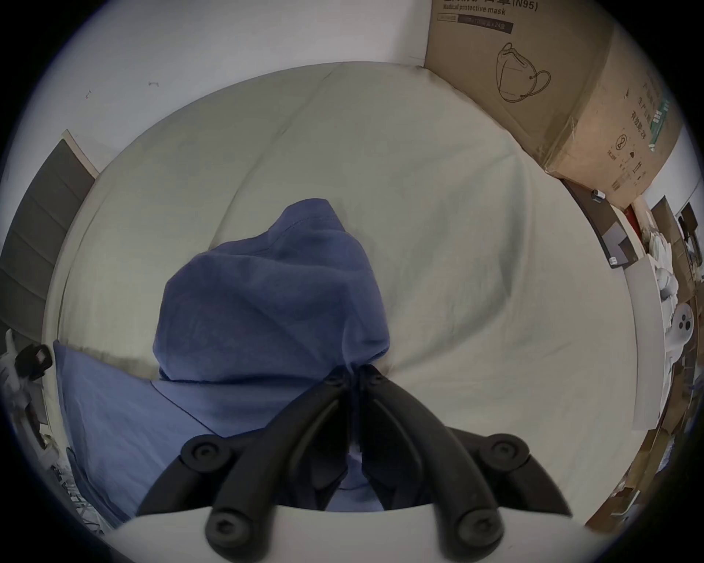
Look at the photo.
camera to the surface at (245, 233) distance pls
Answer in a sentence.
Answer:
Along the camera's viewing axis, the surface at (245, 233) is 14.3 centimeters out.
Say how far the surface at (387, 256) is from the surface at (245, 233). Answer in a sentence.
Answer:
Measured point to point, the surface at (387, 256) and the surface at (245, 233) are 10.7 centimeters apart.
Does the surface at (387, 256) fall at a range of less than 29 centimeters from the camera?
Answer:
yes
